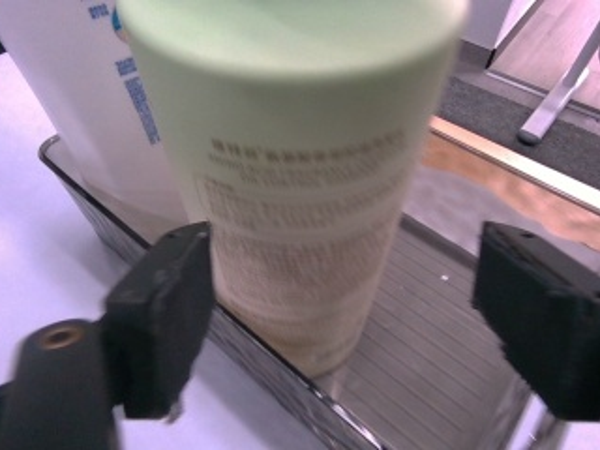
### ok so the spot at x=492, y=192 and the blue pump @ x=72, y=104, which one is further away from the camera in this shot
The spot at x=492, y=192.

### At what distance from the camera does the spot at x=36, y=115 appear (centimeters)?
35.0 cm.

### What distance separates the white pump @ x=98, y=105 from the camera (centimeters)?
17.6 cm.

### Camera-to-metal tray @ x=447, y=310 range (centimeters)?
24.1 cm.

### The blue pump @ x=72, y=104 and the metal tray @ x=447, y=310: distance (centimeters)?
22.1 cm.

